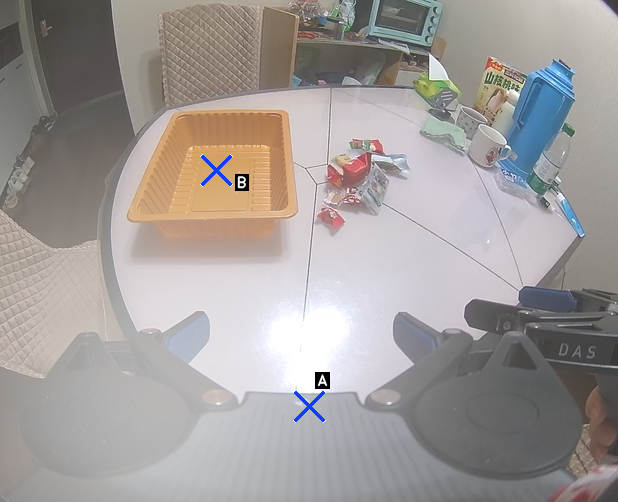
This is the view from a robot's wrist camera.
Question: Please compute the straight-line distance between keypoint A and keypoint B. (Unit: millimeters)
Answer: approx. 469 mm

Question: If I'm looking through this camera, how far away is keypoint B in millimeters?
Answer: approx. 472 mm

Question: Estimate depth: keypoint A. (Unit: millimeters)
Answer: approx. 57 mm

